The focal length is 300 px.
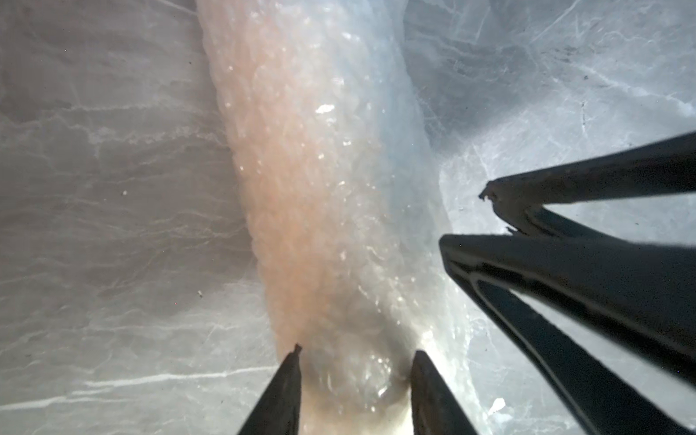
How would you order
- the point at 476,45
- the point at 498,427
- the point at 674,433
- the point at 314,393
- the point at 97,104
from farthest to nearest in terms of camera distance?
the point at 498,427, the point at 476,45, the point at 97,104, the point at 314,393, the point at 674,433

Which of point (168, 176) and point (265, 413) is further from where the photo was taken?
point (168, 176)

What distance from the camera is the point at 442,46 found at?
0.144 meters

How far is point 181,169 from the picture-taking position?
0.436 ft

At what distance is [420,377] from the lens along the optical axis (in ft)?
0.283

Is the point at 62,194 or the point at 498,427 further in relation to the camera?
the point at 498,427

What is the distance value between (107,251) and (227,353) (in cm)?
6.7

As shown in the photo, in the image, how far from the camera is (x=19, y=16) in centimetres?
11.7

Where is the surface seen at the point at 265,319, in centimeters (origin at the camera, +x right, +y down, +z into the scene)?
(-3.9, 4.6, 14.7)

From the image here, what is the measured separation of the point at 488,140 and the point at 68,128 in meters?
0.193

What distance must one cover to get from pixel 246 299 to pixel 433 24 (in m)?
0.156

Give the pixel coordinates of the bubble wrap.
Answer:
(319, 146)

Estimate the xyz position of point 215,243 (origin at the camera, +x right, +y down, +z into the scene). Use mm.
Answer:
(-60, 11, 139)

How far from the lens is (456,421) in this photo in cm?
6.8

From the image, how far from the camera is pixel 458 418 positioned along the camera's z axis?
6.9 cm

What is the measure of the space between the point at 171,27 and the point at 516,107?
172mm

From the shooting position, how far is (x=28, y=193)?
0.125 meters

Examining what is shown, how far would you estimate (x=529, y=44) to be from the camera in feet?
0.499
